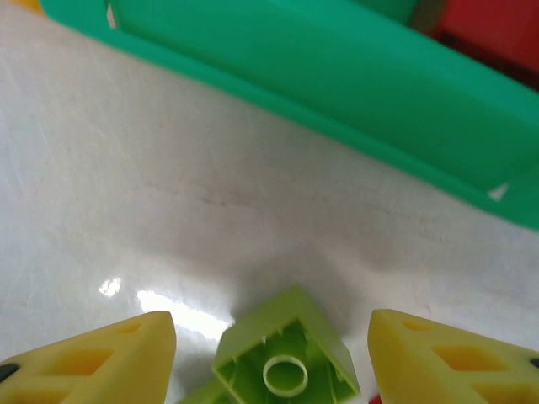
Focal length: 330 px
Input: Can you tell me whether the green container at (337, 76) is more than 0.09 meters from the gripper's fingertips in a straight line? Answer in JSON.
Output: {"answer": false}
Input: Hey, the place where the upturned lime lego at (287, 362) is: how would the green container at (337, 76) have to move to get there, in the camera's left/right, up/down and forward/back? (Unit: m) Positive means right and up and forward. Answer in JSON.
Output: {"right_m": -0.01, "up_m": -0.07, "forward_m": 0.04}
